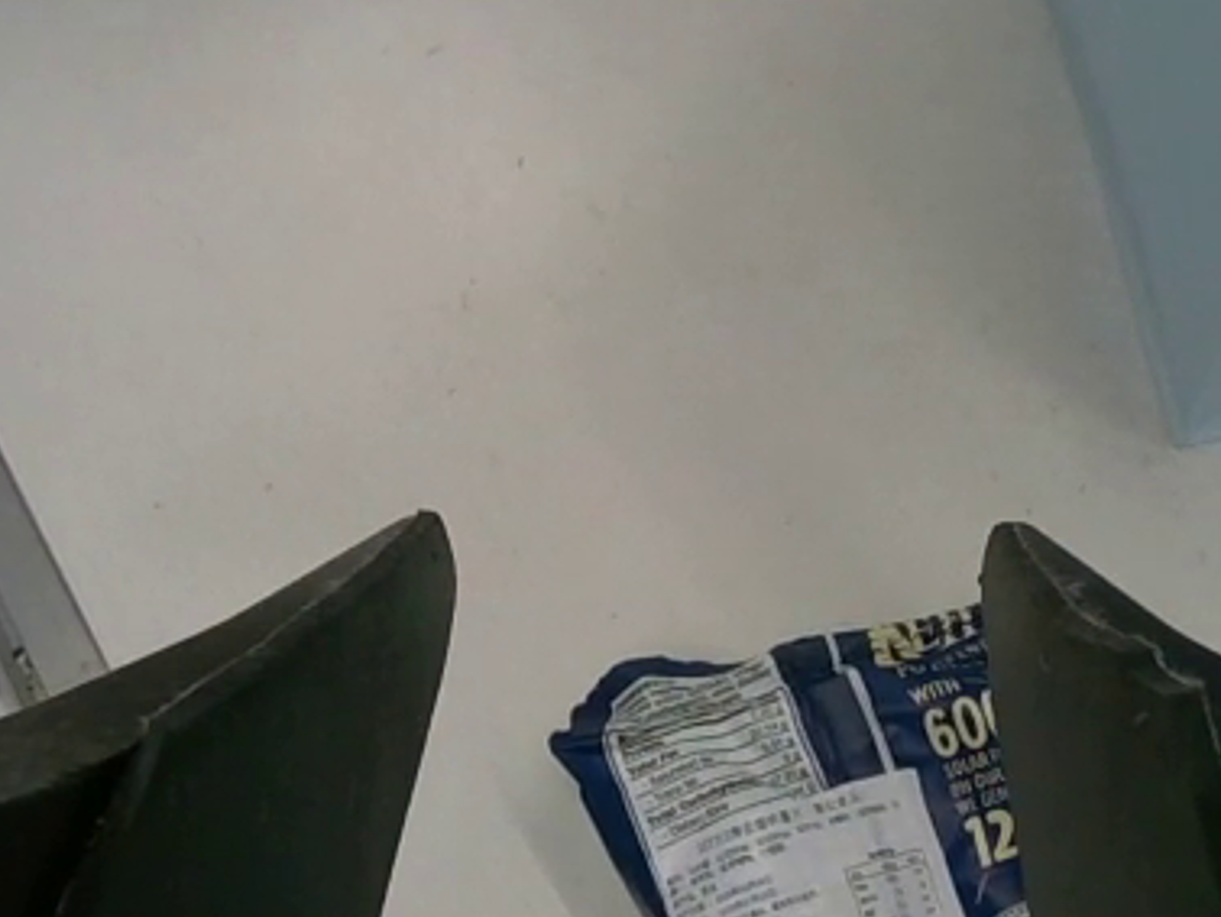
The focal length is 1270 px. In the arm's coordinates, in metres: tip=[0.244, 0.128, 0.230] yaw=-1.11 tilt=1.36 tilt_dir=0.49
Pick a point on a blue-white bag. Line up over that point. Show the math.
Blue-white bag: at (801, 805)
Spot straight below the gripper: (829, 806)
Error right in the image ≈ -0.006 m
Error up in the image ≈ 0.001 m
Image right, in the arm's axes = (cos(yaw), sin(yaw)) = (cos(-1.11), sin(-1.11)) = (0.445, -0.896)
Image up, in the arm's axes = (-sin(yaw), cos(yaw)) = (0.896, 0.445)
Move = error right · image right + error up · image up = -0.006 · (0.445, -0.896) + 0.001 · (0.896, 0.445) = (-0.002, 0.006) m
Goal = tip + move = (0.244, 0.128) + (-0.002, 0.006) = (0.242, 0.134) m
Length of the move = √((-0.002)² + 0.006²) = 0.006 m
Already lined up (within 0.02 m)? 0.006 < 0.02, so yes
